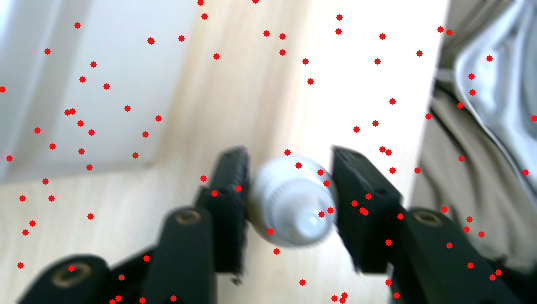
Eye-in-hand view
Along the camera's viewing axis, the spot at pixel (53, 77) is 3 inches out.
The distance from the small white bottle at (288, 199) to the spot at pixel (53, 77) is 3 inches.
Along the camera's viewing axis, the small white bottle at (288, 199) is 3 inches out.
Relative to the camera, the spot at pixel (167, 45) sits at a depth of 6 inches.
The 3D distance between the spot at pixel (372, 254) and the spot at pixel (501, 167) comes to 10 inches.
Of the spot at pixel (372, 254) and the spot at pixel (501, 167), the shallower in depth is the spot at pixel (372, 254).
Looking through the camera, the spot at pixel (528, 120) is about 9 inches away.
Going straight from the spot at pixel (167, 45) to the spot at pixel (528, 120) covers 11 inches.
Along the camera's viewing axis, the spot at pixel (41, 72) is 3 inches out.
